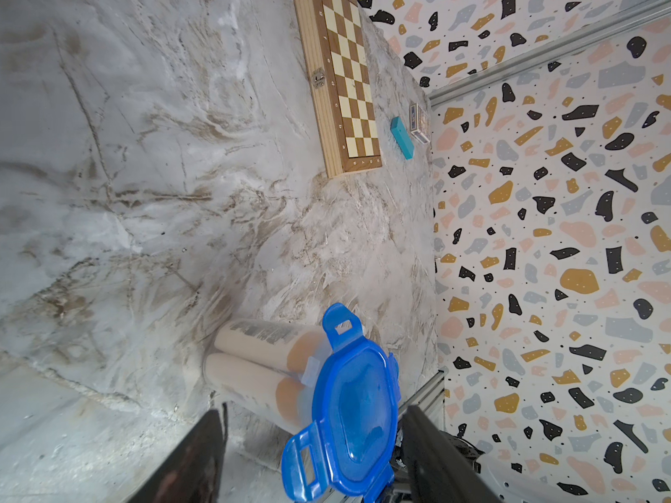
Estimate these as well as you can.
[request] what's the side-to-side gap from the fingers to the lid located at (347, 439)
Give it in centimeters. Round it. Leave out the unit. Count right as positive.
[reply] 2
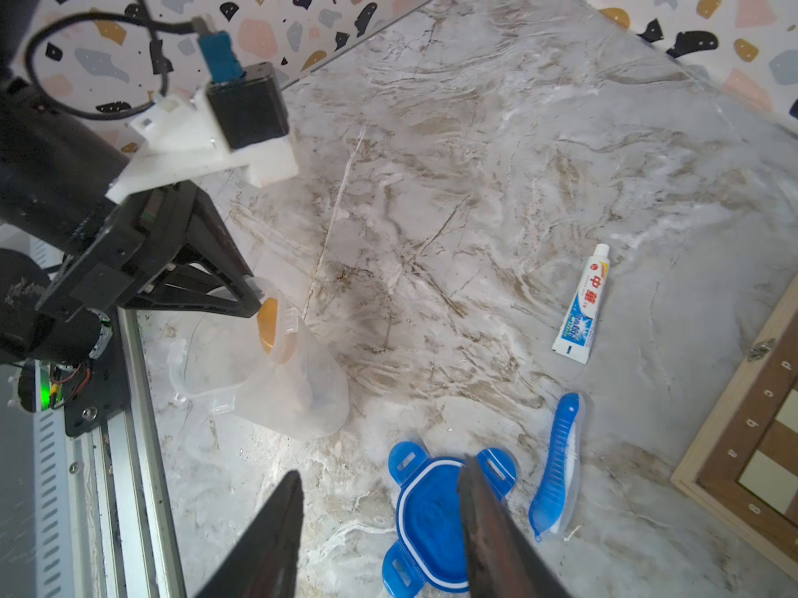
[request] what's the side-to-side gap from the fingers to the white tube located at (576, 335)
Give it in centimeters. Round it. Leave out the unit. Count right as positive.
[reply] 17
